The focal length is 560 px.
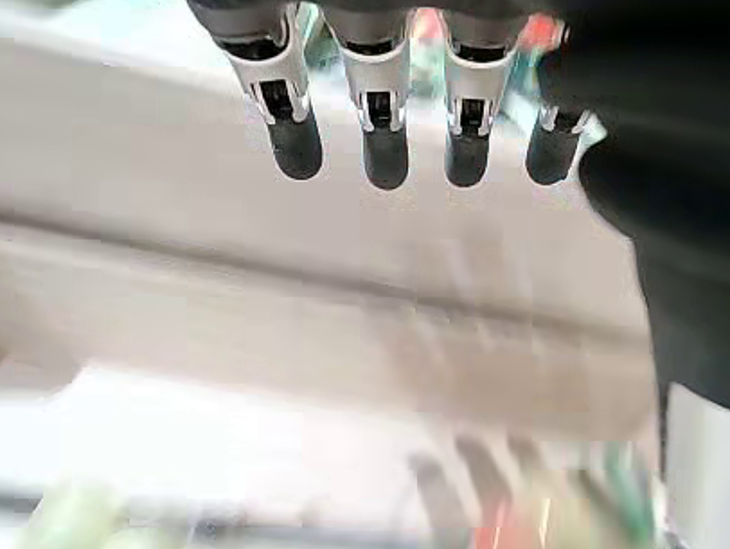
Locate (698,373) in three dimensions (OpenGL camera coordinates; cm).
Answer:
(4.2, -1.3, -6.6)

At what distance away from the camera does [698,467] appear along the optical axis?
7.3 cm

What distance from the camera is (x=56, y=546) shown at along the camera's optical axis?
0.557 ft

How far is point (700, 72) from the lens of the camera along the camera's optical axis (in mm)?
48

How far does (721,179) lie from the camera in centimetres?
5.3

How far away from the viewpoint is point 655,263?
0.204 ft

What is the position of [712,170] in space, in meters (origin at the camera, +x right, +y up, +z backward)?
(0.034, 0.010, -0.053)

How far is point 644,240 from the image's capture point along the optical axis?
0.061 meters

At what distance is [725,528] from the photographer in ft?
0.241

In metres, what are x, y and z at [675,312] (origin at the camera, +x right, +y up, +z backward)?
(0.038, -0.005, -0.065)

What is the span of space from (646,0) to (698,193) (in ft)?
0.064

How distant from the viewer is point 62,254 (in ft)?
0.757

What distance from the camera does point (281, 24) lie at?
10.9 centimetres
